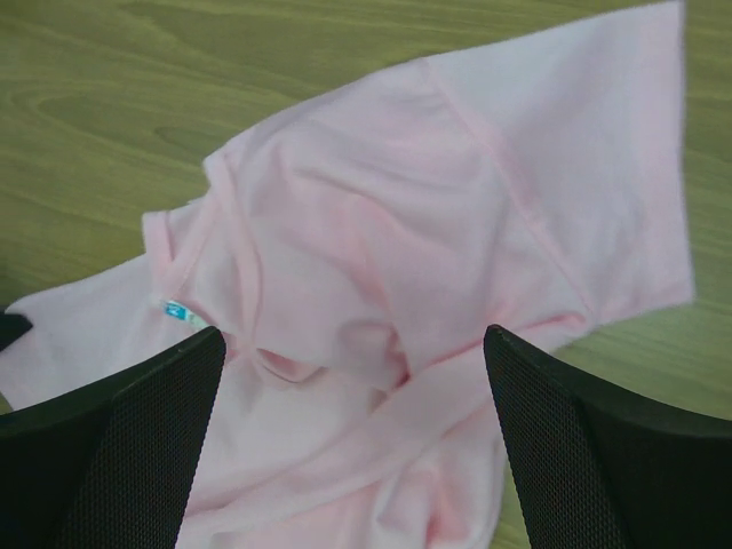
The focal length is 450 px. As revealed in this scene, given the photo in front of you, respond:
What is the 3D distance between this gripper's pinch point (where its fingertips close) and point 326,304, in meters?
0.078

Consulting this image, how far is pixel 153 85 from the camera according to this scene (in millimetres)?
287

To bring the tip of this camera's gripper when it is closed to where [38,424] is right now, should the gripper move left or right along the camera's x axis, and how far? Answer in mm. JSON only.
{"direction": "left", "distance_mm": 48}

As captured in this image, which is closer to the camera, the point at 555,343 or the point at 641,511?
the point at 641,511

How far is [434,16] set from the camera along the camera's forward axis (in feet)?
0.821

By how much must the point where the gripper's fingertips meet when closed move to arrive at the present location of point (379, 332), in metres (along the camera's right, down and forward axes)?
(0.011, 0.008, 0.074)

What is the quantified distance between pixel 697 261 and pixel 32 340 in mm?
413

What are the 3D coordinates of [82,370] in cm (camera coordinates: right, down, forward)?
(-19.4, 6.3, 30.2)

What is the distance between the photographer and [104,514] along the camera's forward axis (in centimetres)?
8.3

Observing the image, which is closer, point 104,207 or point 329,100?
point 329,100

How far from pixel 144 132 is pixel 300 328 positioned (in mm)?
175

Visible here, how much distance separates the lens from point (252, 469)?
276 mm

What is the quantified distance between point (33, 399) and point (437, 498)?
283mm

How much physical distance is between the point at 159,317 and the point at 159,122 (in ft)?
0.411

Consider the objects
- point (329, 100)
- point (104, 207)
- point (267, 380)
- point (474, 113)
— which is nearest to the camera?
point (474, 113)

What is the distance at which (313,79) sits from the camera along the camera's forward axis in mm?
265

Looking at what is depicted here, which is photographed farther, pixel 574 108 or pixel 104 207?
pixel 104 207

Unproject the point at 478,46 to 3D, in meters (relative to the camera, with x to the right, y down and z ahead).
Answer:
(0.060, -0.127, 0.246)

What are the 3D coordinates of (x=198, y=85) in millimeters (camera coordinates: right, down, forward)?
(-108, -121, 281)

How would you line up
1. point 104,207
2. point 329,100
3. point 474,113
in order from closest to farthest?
point 474,113
point 329,100
point 104,207

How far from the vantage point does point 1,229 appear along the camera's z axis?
31.4cm

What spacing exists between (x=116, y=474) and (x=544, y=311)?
0.645 feet

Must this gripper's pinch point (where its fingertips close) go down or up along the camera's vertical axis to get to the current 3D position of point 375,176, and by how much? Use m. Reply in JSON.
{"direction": "up", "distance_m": 0.069}

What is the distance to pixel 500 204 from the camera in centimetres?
21.4

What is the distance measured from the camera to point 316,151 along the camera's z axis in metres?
0.226

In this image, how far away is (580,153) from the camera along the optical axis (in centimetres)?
23.5
